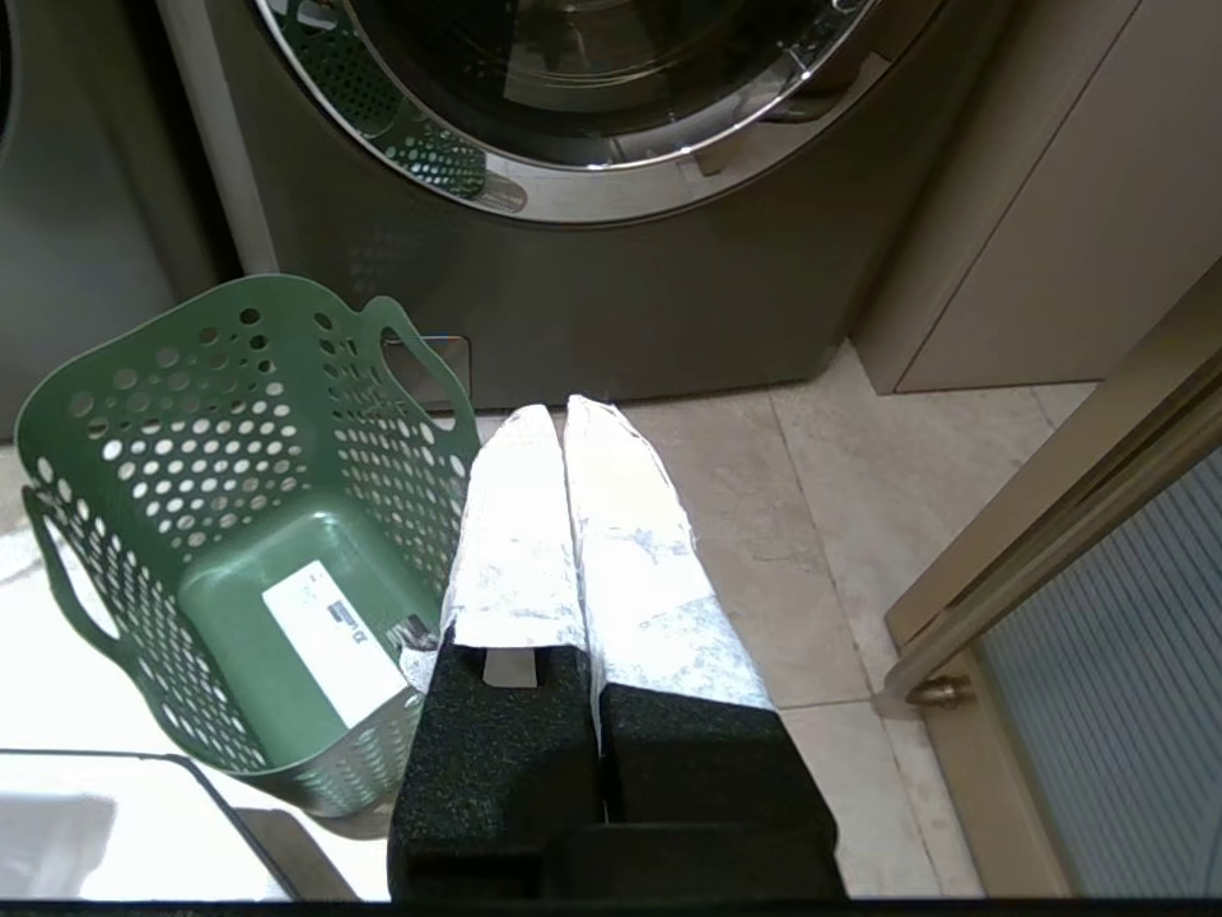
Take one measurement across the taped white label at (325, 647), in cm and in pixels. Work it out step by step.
Actual span: about 6.8 cm
Opposite edges: (304, 662), (363, 622)
Span in the image = sqrt((363 - 304)^2 + (662 - 622)^2) = 71 px
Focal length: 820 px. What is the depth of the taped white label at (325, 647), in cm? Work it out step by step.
Depth = focal length * actual span / span in the image = 820 * 6.8 / 71 = 78.5 cm
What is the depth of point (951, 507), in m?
0.895
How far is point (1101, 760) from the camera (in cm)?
56.2
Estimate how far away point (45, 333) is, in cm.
80.7
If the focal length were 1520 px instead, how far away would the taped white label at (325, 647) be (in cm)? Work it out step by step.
Depth = focal length * actual span / span in the image = 1520 * 6.8 / 71 = 145.6 cm
